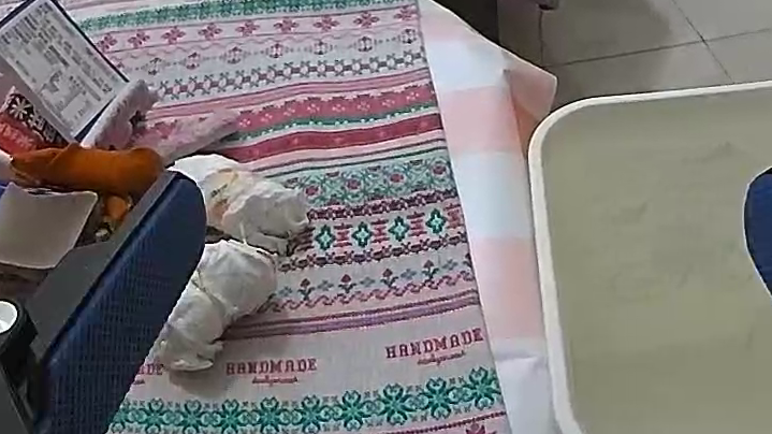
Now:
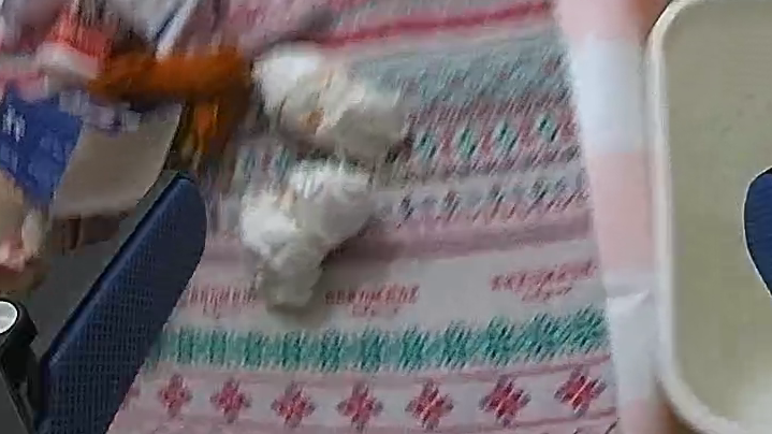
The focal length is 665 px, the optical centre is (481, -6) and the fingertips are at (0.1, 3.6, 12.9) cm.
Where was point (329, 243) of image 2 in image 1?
[230, 312]
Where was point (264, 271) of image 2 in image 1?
[169, 335]
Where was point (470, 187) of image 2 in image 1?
[365, 270]
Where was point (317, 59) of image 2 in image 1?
[225, 162]
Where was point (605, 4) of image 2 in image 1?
[489, 122]
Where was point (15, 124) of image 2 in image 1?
out of view
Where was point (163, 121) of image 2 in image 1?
[81, 200]
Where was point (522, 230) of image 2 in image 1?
[414, 304]
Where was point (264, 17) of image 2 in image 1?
[178, 132]
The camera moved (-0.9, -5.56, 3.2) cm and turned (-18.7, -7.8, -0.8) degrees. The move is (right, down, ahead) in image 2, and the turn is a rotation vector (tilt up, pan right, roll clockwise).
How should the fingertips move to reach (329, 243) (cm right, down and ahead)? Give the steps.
Same point in image 1: (230, 312)
Lens distortion: too large to triangulate
Estimated depth ≈ 25.5 cm
Right of the camera ≈ -6.3 cm
Down from the camera ≈ 10.3 cm
Offset = (right, down, depth) - fingertips = (-6.3, 10.3, 25.5) - (0.1, 3.6, 12.9) = (-6.4, 6.7, 12.6) cm
Between the fingers? no
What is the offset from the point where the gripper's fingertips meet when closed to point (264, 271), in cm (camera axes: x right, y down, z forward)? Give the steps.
Same point in image 1: (169, 335)
Lens distortion: too large to triangulate
Estimated depth ≈ 24.8 cm
Right of the camera ≈ -9.0 cm
Down from the camera ≈ 11.5 cm
Offset = (right, down, depth) - fingertips = (-9.0, 11.5, 24.8) - (0.1, 3.6, 12.9) = (-9.1, 7.9, 11.9) cm
Between the fingers? no
